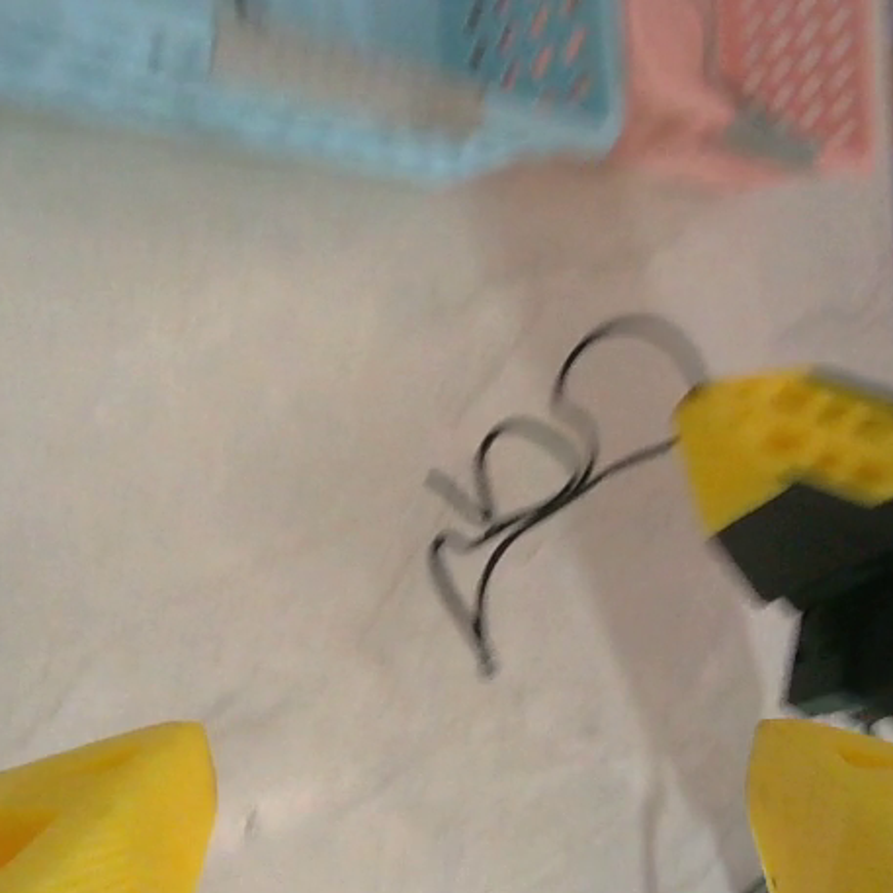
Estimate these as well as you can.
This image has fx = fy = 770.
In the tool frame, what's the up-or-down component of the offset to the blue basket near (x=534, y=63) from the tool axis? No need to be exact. 0.08 meters up
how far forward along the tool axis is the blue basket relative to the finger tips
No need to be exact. ~0.25 meters
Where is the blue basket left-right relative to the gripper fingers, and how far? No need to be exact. 0.02 meters right
